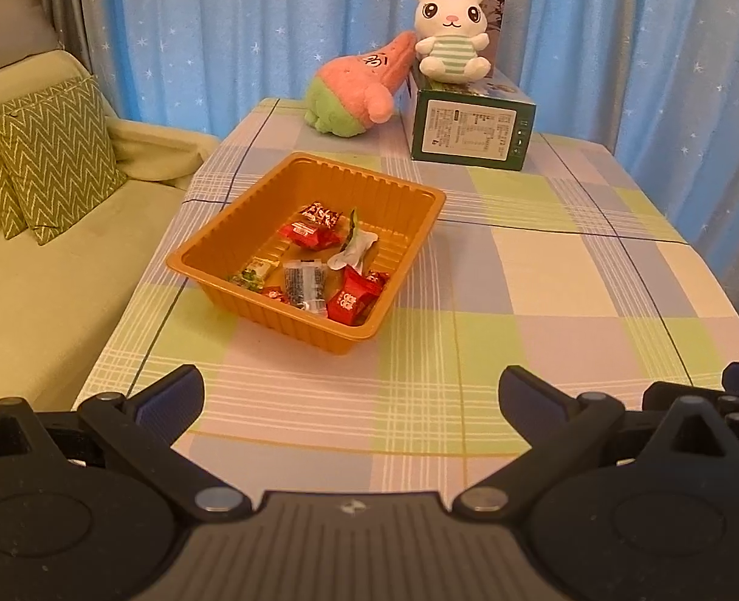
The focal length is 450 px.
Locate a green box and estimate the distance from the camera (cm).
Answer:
(471, 126), 69.9 cm

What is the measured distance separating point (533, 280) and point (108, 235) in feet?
3.38

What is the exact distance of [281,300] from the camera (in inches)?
17.61

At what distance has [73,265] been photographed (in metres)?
0.94

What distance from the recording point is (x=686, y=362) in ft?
1.48

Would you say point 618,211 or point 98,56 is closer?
point 618,211

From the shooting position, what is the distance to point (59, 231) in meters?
1.01

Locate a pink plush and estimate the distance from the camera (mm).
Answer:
(358,83), 719 mm

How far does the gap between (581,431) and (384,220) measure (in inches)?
20.37

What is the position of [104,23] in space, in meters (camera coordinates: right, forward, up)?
(-0.851, 1.061, 0.869)

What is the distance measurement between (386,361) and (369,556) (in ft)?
1.25

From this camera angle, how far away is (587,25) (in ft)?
2.65

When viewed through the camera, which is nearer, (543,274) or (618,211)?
(543,274)

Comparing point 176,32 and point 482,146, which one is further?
point 176,32

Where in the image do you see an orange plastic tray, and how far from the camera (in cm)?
[219,238], 46.1 cm

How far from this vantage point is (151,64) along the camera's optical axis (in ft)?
3.86

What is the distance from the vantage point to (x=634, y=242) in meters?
0.63

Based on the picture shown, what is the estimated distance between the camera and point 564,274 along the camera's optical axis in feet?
1.83

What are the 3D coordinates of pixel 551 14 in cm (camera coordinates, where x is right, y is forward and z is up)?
(43.1, 83.0, 64.4)

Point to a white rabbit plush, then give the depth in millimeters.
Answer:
(453, 31), 633 millimeters

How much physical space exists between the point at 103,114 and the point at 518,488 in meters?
1.44
